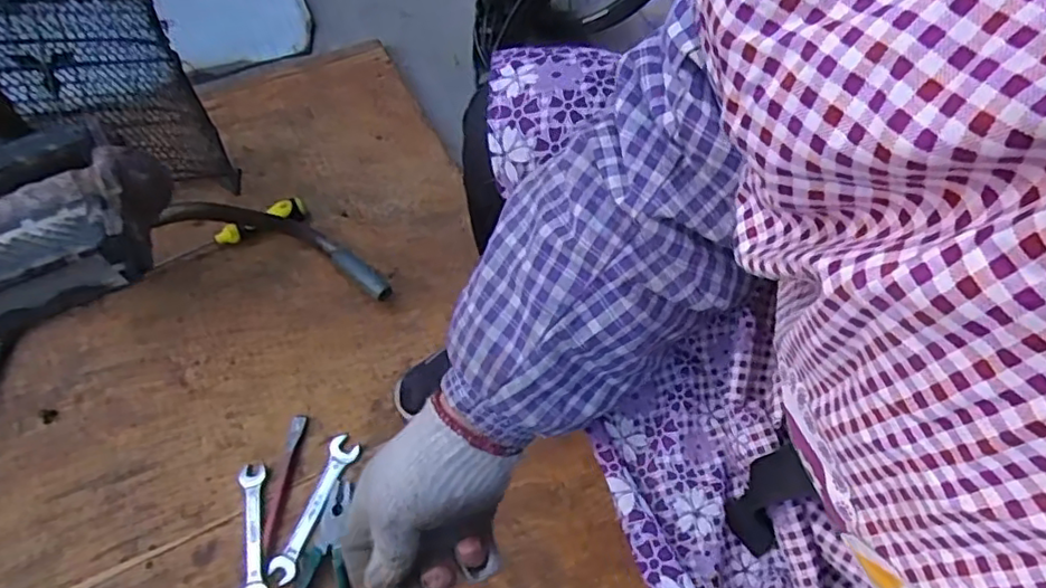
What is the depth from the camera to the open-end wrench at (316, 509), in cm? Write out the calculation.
Edges: (349, 437), (274, 585)
Real span parallel to the image plane ≈ 18.3 cm
Span in pixels = √((349 − 274)² + (585 − 437)²) = 166 px
Focal length ≈ 670 px
Distance from the camera = focal length × real span ÷ span in pixels = 670 × 18.3 ÷ 166 = 73.9 cm
